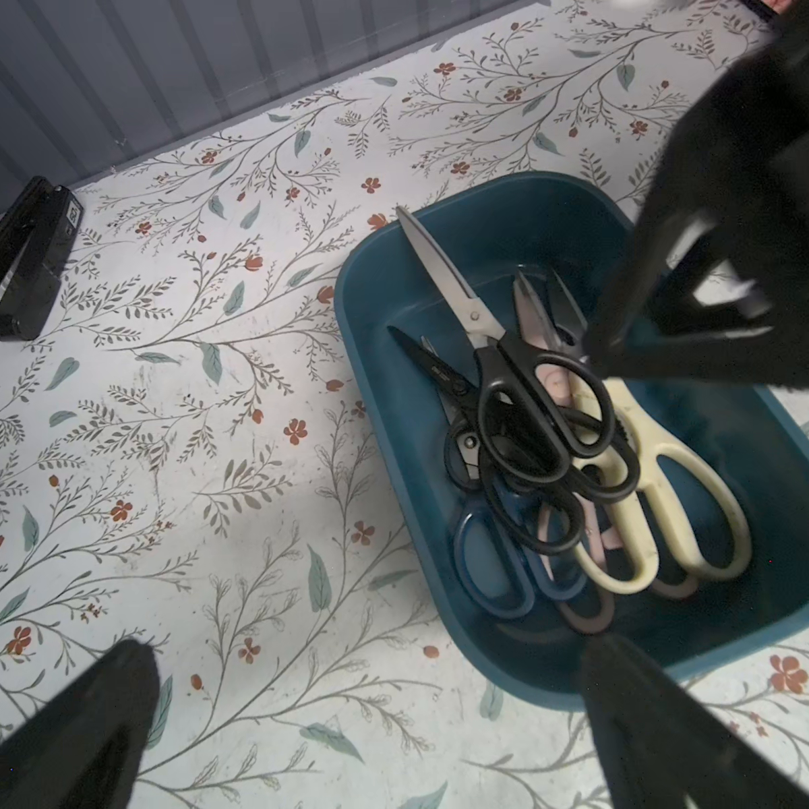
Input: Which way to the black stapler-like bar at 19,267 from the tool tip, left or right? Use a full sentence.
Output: Relative to the end effector, the black stapler-like bar at 19,267 falls on the left.
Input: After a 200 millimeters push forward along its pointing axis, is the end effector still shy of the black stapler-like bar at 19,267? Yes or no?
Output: Yes.
